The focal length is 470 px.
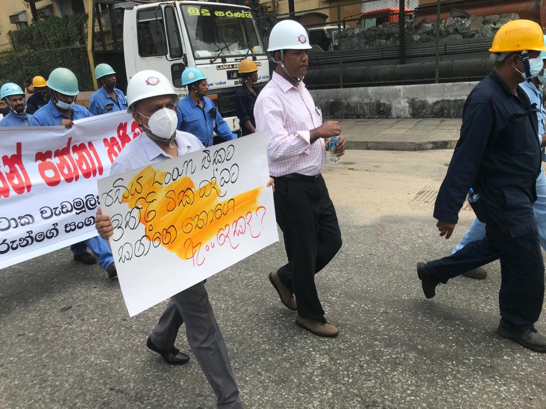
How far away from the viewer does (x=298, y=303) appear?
3.22 meters

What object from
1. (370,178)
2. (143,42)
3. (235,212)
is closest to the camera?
(235,212)

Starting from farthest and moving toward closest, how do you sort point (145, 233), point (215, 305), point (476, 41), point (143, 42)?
point (476, 41) > point (143, 42) > point (215, 305) > point (145, 233)

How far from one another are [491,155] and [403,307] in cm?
130

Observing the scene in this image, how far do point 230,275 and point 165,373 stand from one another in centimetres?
141

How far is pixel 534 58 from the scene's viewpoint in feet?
8.79

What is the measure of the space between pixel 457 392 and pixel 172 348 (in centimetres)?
169

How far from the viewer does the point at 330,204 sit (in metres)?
3.20

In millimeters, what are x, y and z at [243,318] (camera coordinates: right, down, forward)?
(-220, 844, 3518)

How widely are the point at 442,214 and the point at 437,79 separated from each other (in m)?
9.42

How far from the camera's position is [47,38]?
2345 centimetres

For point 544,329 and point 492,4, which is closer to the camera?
point 544,329

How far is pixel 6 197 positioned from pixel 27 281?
0.94 m

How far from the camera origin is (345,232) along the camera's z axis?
5.04 m

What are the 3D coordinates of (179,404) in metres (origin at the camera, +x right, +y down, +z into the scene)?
(-0.53, 1.12, 2.66)

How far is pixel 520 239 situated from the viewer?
2729mm

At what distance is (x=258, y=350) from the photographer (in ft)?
10.2

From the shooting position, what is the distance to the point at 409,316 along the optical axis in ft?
11.0

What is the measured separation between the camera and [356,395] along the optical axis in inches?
103

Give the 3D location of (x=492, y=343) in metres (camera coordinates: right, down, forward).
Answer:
(1.38, 0.88, 2.98)

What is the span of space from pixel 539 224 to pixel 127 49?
7.63 m

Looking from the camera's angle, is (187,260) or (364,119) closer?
(187,260)
